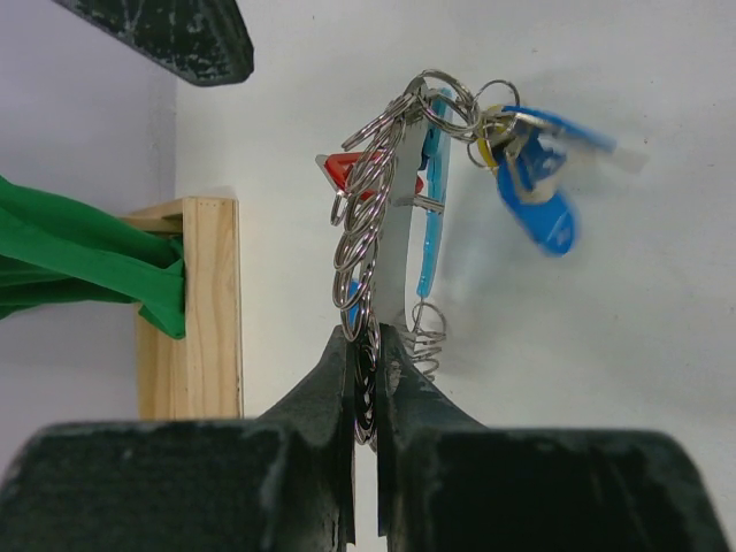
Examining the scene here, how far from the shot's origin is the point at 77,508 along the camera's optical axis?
0.097 ft

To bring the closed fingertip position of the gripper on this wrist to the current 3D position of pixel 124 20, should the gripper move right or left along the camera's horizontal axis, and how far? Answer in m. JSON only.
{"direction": "left", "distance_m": 0.041}

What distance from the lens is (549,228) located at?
20.1 cm

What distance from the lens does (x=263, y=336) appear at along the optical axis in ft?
1.439

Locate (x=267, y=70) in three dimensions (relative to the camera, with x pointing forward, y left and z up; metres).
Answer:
(0.412, 0.099, 0.189)

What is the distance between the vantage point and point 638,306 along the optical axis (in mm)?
183

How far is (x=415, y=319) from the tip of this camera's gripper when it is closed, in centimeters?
12.4

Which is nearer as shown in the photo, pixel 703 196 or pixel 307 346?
pixel 703 196

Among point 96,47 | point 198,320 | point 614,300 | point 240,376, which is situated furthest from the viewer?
point 96,47

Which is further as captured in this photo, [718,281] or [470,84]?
[470,84]

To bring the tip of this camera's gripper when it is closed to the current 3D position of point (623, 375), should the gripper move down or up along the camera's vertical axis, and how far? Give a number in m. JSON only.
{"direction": "down", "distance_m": 0.023}

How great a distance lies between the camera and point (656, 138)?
0.176 meters

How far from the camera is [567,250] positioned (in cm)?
20.3

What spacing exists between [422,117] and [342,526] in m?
0.102

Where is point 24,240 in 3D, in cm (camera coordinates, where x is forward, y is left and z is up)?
(35.3, 27.9, 2.7)

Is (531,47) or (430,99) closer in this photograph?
(430,99)

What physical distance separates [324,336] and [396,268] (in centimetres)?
23.3

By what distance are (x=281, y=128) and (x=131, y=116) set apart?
328mm

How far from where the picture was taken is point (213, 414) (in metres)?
0.460

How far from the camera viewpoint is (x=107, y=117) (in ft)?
1.905

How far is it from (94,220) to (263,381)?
0.699ft

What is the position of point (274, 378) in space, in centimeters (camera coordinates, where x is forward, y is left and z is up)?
(42.5, 9.5, -9.8)

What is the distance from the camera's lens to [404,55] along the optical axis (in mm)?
278

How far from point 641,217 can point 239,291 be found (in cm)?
38.8

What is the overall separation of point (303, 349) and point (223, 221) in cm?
16.9

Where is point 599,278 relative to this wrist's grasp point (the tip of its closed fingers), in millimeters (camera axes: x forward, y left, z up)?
(46, -100, 18)

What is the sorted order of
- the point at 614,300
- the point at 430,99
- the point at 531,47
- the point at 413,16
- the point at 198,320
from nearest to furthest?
1. the point at 430,99
2. the point at 614,300
3. the point at 531,47
4. the point at 413,16
5. the point at 198,320
